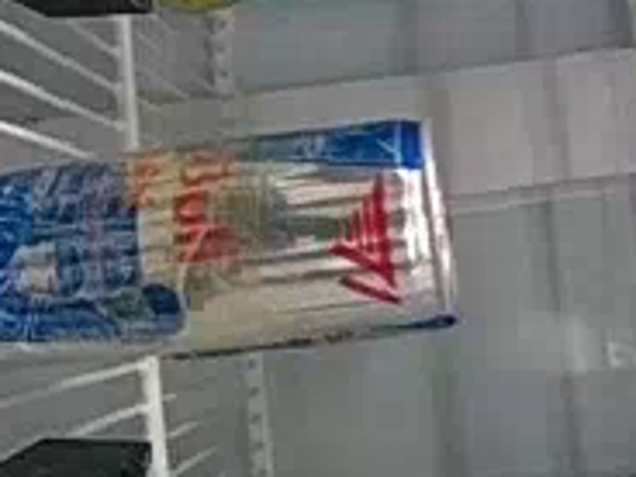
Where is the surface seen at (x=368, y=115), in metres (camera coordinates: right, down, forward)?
(0.034, -0.081, 0.496)

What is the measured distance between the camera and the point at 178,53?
502 millimetres

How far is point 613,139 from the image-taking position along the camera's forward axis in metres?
0.465

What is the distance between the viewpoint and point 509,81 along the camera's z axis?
48.0 cm

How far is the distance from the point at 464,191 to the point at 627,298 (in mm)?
128

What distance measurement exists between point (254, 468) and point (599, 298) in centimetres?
24.6

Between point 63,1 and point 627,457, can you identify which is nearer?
point 63,1

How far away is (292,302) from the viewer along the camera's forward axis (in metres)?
0.184

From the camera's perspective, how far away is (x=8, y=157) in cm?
54.8

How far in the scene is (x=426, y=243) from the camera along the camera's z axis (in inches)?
7.06

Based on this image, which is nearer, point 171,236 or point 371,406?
point 171,236

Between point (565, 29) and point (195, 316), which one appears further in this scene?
point (565, 29)

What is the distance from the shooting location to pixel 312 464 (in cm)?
49.7

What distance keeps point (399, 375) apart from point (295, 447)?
82 mm

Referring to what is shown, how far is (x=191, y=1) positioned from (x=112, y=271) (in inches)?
9.36

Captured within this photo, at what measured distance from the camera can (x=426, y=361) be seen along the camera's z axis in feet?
1.604

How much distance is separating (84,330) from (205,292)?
32 mm

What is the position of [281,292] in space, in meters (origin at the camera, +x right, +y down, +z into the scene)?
(-0.008, 0.013, 0.183)

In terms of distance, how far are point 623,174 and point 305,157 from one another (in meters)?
0.346

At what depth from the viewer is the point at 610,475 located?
0.464m

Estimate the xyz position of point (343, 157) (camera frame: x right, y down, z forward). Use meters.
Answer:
(0.007, -0.020, 0.183)
